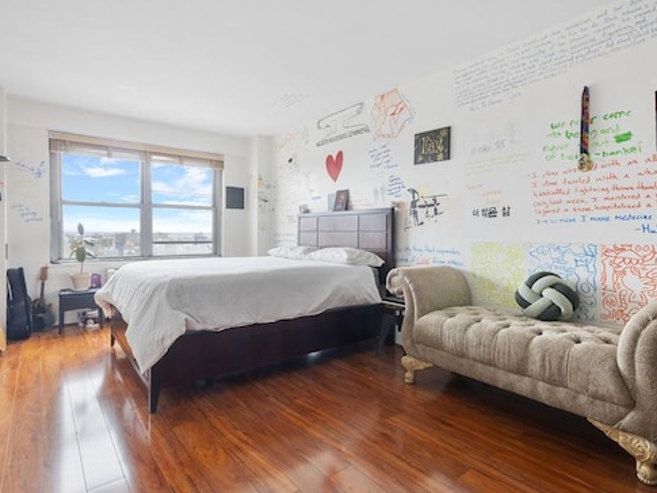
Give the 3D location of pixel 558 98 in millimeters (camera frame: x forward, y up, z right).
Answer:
(2405, 968, 1497)

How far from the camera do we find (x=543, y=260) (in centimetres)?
248

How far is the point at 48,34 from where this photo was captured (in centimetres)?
246

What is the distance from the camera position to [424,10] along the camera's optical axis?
223 cm

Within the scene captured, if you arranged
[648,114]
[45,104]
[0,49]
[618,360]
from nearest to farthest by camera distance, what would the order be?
[618,360] → [648,114] → [0,49] → [45,104]

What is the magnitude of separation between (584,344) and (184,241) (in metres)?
4.49

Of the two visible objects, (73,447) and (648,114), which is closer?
(73,447)

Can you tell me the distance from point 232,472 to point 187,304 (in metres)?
0.99

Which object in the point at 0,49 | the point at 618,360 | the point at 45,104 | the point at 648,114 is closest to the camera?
the point at 618,360

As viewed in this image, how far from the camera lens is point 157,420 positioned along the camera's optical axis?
201 centimetres

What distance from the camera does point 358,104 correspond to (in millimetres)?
3825

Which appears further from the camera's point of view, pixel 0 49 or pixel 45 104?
pixel 45 104

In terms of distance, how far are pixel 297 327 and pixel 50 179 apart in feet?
10.9

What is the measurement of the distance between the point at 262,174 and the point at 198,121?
1062 millimetres

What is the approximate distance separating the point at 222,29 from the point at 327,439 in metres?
2.58

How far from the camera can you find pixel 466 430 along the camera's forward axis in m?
1.96

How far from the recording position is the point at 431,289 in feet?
8.55

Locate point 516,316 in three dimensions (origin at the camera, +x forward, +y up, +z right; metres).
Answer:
(2.40, -0.45, 1.22)

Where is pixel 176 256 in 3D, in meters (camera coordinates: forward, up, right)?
(4.81, -0.13, -2.02)

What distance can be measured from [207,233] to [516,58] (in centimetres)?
412

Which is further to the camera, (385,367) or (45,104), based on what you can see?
(45,104)

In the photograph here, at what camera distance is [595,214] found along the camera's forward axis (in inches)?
88.5

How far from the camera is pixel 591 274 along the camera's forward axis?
89.4 inches
